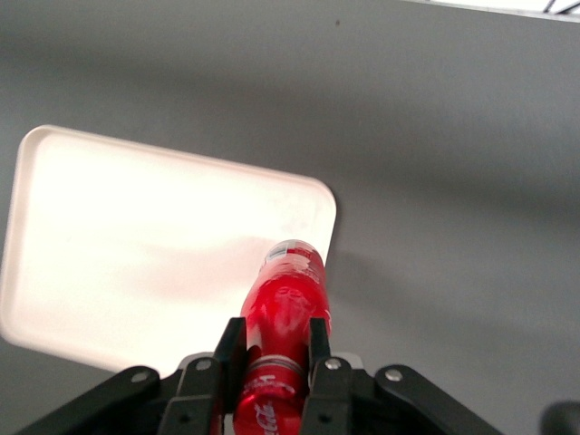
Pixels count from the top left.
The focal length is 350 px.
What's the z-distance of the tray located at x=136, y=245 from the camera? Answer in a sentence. In this image, the depth of the tray located at x=136, y=245 is roughly 391 millimetres.
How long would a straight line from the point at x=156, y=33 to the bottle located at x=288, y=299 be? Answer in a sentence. Taking depth into account, the point at x=156, y=33 and the bottle located at x=288, y=299 are 353 millimetres apart.
